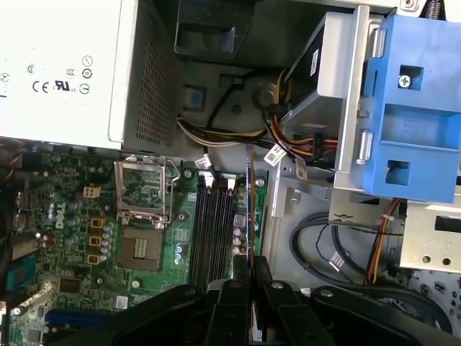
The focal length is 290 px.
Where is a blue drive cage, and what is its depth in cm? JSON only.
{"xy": [413, 111], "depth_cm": 13.3}
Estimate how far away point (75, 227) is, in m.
0.284
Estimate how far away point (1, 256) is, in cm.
22.8
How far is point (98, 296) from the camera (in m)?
0.288
